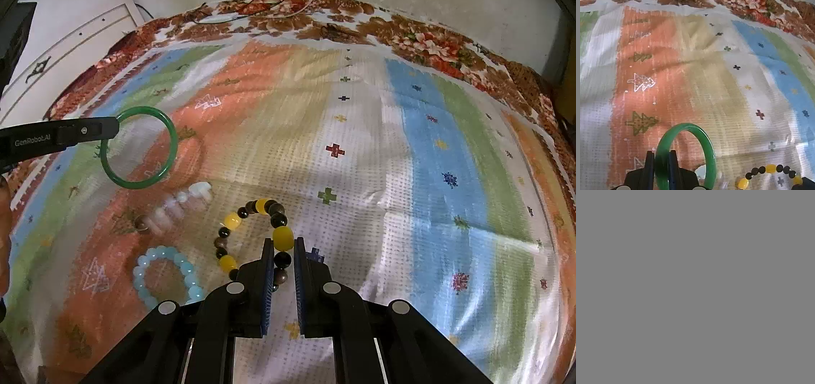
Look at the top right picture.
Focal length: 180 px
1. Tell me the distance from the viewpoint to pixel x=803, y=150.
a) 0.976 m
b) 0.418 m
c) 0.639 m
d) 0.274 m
d) 0.274 m
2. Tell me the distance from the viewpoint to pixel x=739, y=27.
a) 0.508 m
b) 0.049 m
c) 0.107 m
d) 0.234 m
a) 0.508 m
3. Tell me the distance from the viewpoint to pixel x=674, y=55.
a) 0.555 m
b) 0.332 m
b) 0.332 m
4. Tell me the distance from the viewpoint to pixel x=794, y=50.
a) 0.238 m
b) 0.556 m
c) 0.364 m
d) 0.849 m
b) 0.556 m
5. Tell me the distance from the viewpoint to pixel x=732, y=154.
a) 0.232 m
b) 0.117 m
a) 0.232 m
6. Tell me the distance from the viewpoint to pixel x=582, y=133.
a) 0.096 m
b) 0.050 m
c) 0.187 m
c) 0.187 m
